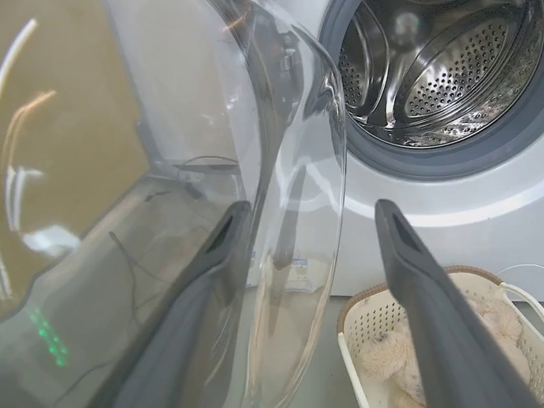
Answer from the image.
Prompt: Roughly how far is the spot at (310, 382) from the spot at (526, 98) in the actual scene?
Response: 57.5 centimetres

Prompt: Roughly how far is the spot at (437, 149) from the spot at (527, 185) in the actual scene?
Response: 14.4 centimetres

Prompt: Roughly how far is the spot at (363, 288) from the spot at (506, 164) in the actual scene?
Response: 34.2 centimetres

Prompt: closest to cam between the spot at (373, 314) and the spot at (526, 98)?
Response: the spot at (526, 98)

